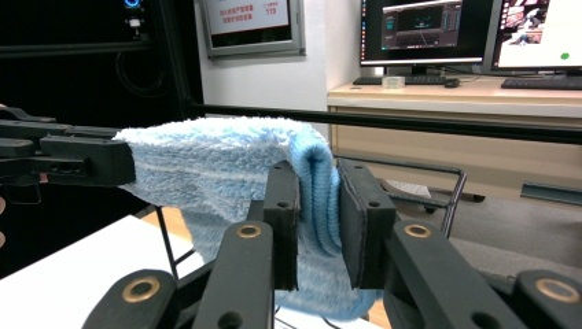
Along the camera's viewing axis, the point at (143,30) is 143 cm out.
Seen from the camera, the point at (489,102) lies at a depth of 109 cm.
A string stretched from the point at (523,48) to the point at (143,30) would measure 172 cm.
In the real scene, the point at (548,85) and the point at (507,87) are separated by 13 cm, point to point.
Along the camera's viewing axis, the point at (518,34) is 126 cm out.
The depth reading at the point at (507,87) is 119 cm.
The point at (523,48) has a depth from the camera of 126 cm.
